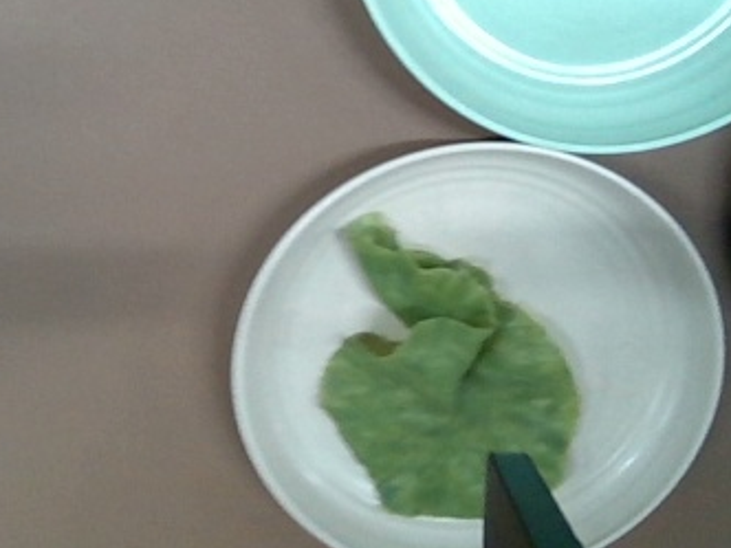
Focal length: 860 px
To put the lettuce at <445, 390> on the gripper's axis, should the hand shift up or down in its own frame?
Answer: down
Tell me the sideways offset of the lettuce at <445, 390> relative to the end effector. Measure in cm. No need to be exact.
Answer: right by 7
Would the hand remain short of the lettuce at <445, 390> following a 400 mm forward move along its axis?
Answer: no
